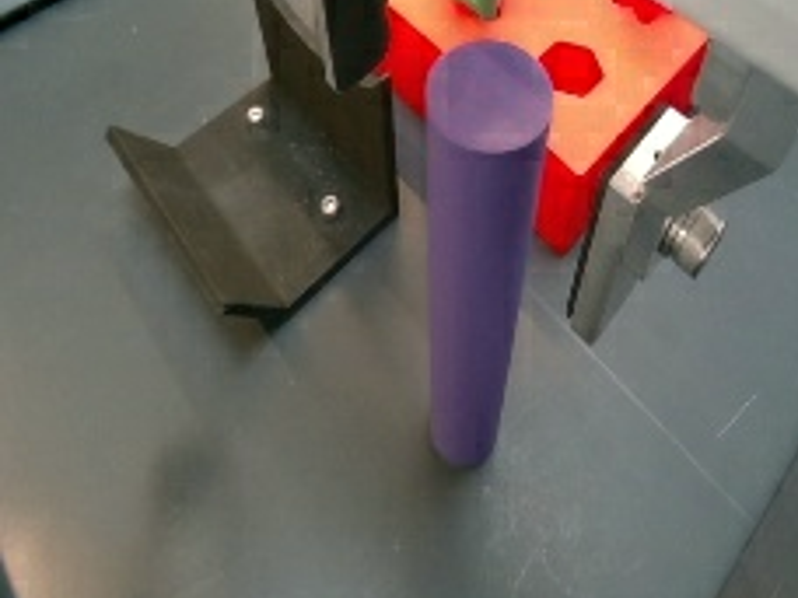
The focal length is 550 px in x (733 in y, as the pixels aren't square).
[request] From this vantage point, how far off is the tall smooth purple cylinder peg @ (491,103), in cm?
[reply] 13 cm
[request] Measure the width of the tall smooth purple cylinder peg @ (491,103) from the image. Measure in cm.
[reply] 3 cm
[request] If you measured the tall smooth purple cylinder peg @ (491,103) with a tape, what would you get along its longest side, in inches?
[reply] 6 in
